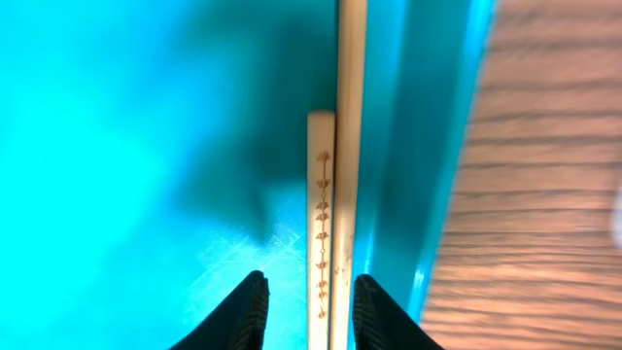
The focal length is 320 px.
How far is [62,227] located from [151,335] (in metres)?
0.053

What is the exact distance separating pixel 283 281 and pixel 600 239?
12.2cm

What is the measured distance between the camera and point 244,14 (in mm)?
84

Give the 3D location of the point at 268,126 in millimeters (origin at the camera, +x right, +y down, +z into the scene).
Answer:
(-13, -15, 96)

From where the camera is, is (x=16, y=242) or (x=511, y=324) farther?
(x=511, y=324)

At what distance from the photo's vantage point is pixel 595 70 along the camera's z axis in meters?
0.096

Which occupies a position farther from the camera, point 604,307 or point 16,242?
point 604,307

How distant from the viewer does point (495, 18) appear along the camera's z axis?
0.090 metres

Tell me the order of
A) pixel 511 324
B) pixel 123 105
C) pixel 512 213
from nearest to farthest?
1. pixel 123 105
2. pixel 512 213
3. pixel 511 324

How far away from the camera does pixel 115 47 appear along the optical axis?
3.39 inches

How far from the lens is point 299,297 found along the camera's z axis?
0.392ft

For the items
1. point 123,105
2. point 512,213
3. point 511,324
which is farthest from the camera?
point 511,324

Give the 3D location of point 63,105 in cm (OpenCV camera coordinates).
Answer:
(-7.2, -2.0, 9.1)

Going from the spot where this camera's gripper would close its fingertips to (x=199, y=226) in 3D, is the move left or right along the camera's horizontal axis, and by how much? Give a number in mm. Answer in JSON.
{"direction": "left", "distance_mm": 37}

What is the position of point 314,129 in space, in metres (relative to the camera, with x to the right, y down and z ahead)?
(0.001, -0.013, 0.091)

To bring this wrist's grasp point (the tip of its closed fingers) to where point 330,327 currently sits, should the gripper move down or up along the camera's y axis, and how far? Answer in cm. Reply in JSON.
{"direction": "down", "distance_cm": 2.2}

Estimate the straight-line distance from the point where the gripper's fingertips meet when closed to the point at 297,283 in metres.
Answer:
0.023

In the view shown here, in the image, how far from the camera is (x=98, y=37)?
0.279 ft

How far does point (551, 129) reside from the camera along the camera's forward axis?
103mm

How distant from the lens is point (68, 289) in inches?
4.48

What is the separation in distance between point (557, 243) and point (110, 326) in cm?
17.5

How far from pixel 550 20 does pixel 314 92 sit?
72 millimetres

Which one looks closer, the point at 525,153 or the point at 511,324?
the point at 525,153

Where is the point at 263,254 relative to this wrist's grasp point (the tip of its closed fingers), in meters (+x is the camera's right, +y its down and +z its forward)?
(-0.016, -0.006, 0.016)

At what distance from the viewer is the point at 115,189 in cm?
10.1

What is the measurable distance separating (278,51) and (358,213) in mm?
57
